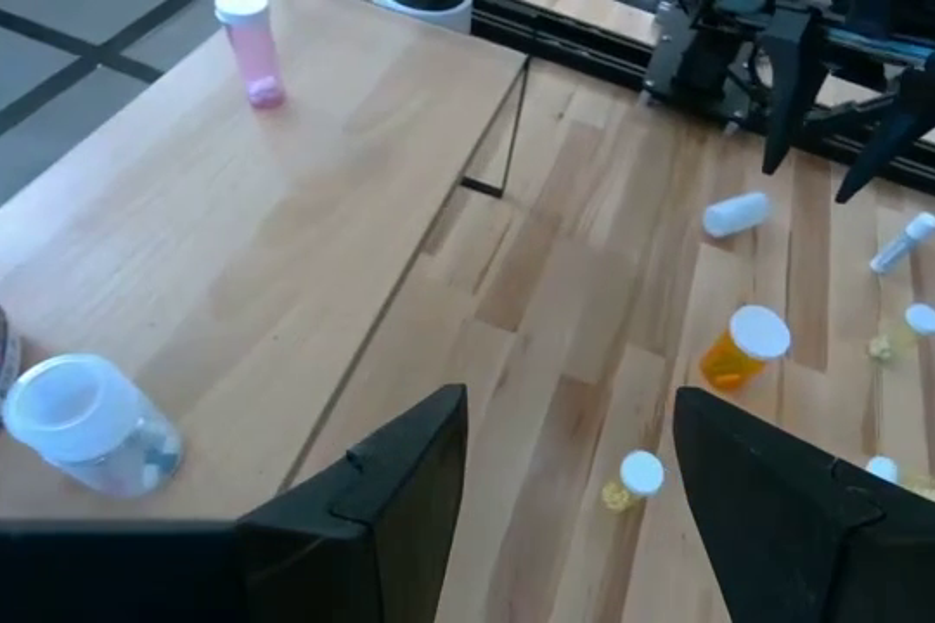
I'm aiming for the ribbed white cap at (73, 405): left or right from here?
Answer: Left
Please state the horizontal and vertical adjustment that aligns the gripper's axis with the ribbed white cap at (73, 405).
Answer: Left by 6.2 in; down by 1.3 in
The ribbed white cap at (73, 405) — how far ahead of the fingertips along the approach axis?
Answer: About 2.4 in
